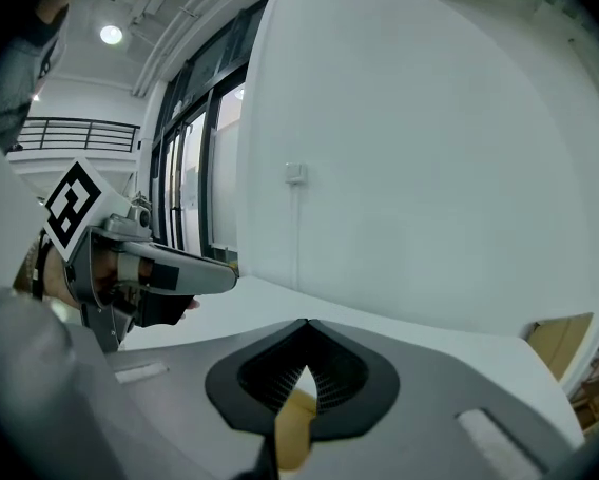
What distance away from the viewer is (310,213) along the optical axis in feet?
2.044

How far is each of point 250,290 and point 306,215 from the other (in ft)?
1.294

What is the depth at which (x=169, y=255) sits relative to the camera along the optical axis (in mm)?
110

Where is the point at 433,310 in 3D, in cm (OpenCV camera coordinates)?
(45.6, 24.2, 41.0)

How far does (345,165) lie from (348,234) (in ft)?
0.828

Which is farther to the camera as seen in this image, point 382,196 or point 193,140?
point 193,140

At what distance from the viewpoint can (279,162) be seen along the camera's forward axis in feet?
2.174

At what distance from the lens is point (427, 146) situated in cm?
37.7

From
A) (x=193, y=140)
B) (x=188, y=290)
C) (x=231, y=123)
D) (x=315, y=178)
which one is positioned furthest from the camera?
(x=193, y=140)

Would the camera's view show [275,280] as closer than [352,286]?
No

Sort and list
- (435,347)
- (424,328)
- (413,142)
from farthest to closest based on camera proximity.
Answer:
(413,142) > (424,328) > (435,347)

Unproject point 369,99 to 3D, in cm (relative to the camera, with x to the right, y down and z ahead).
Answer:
(24.4, -51.4, 43.9)

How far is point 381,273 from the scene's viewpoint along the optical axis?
1.654 feet

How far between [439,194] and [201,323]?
2.738ft

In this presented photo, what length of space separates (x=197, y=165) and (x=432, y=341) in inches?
89.18

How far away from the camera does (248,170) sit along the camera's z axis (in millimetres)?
751

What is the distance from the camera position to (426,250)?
42.1cm

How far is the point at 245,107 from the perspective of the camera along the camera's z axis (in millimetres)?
709

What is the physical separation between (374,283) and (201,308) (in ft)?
2.044

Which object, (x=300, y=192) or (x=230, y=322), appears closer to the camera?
(x=230, y=322)

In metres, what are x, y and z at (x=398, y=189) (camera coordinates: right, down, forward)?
(0.316, -0.167, 0.449)

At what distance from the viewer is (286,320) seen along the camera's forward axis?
0.457 metres

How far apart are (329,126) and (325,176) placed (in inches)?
8.01
